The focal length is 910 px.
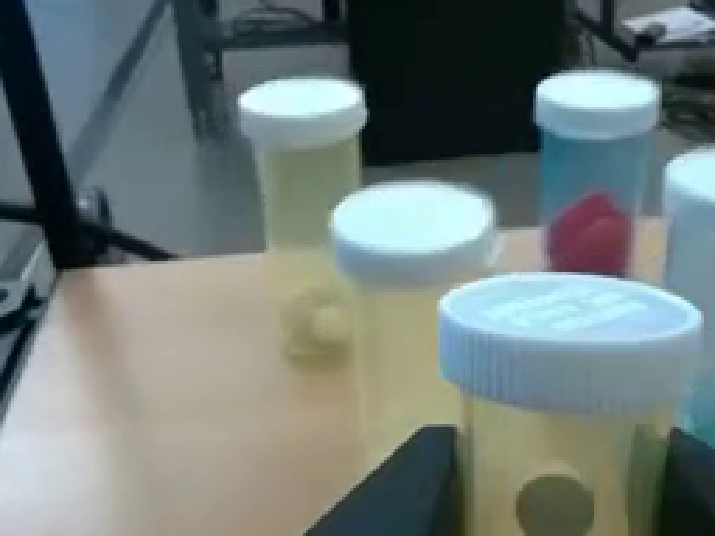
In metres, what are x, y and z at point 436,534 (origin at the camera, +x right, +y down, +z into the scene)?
(0.007, 0.024, 0.080)

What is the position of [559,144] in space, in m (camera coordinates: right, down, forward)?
(0.043, -0.026, 0.191)

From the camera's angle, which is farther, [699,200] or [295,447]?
[295,447]

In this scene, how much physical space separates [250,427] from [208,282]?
2.64 inches

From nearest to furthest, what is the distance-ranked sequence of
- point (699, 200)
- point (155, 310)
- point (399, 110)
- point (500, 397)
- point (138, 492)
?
point (500, 397) → point (699, 200) → point (138, 492) → point (155, 310) → point (399, 110)

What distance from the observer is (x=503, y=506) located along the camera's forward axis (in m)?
0.091

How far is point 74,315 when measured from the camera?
0.240 m

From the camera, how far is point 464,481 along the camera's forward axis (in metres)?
0.095

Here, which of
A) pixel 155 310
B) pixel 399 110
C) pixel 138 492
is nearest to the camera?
pixel 138 492

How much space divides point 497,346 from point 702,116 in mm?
2787

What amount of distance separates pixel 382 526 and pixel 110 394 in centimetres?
14.3

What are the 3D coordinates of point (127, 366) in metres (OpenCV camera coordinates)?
(-0.053, 0.023, 0.219)

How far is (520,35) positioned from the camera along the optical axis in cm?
238.2

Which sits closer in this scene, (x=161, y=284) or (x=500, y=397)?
(x=500, y=397)

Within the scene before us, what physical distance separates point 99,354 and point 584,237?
0.117m

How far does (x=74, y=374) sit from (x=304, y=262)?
0.059 metres

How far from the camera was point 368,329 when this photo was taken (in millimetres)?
147

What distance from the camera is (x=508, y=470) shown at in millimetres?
89

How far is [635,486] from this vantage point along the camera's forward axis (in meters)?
0.088

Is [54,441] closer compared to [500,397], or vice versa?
[500,397]

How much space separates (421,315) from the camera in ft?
0.462

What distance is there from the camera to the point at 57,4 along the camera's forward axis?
3.969 meters
